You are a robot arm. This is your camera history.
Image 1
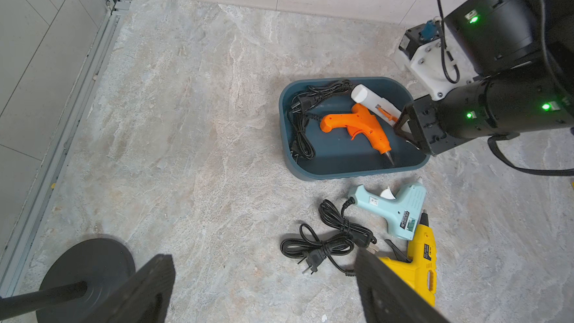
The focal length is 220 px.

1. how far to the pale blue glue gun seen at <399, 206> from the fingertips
~33.5 cm
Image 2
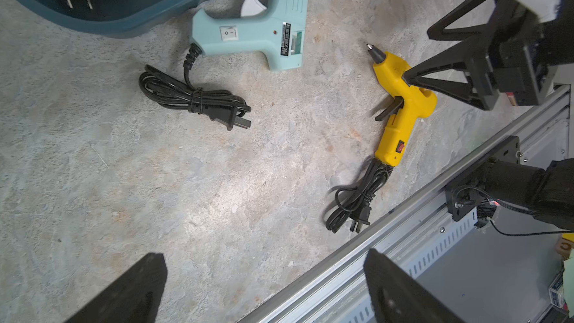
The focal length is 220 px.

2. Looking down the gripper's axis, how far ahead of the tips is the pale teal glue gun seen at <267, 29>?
~16.5 cm
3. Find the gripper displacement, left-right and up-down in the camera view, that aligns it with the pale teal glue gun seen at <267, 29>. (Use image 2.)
right: 0.1 cm; up: 7.9 cm
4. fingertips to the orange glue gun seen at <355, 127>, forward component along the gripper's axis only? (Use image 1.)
~30.5 cm
